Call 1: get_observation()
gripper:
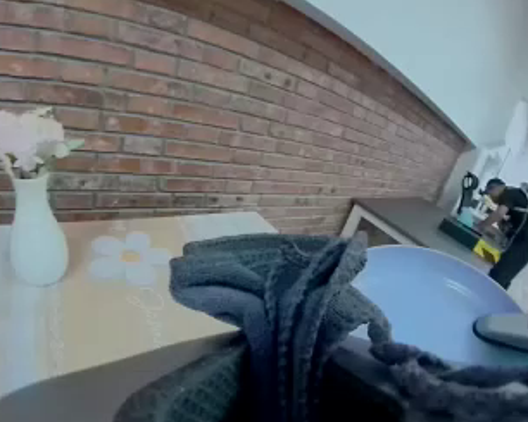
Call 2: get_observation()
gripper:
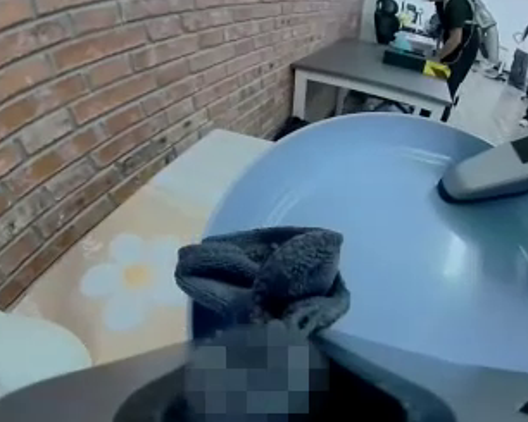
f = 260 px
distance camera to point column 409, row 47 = 1.52 metres
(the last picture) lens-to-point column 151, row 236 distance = 0.46 metres
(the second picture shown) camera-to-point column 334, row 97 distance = 2.50 metres
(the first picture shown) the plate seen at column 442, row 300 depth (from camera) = 0.24 metres
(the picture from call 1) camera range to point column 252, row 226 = 0.84 metres
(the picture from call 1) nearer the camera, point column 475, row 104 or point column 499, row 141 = Point column 475, row 104
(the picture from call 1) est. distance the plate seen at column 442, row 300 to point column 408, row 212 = 1.63 metres
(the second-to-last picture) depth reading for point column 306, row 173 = 1.21 metres
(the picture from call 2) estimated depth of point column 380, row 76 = 1.22 metres
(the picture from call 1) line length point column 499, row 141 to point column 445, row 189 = 1.06 metres
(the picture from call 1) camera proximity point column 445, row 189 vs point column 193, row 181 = Point column 193, row 181
